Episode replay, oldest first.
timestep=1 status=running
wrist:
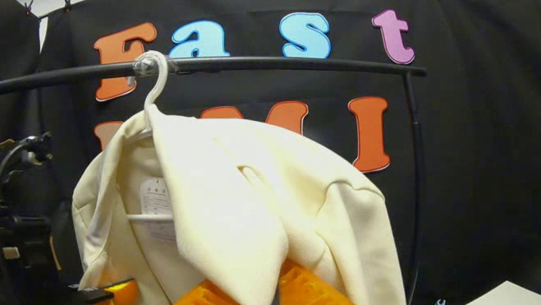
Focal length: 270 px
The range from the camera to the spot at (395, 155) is 96.2 cm.
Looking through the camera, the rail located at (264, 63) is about 30.8 cm away.
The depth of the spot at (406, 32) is 99.3 cm.
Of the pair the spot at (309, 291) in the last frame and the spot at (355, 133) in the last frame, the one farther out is the spot at (355, 133) in the last frame.
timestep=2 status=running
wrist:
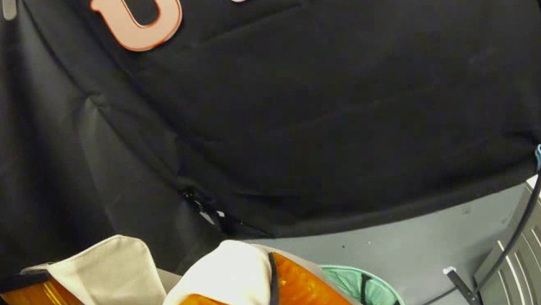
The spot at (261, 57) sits 70.2 cm from the camera.
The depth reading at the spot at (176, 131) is 92.8 cm.
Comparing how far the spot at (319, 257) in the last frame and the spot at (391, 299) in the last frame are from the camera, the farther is the spot at (319, 257) in the last frame.
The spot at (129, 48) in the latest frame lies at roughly 71.1 cm from the camera.
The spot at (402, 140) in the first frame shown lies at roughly 96.5 cm from the camera.
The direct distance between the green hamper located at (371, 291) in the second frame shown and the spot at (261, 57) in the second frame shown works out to 72.2 cm.
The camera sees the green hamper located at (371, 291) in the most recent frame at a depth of 45.1 cm.
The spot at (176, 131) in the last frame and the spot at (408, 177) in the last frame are 88.9 cm apart.
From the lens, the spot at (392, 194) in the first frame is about 96.0 cm away.
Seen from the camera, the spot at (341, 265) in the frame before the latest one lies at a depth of 16.3 cm.
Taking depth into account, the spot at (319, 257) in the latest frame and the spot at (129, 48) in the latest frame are 119.4 cm apart.
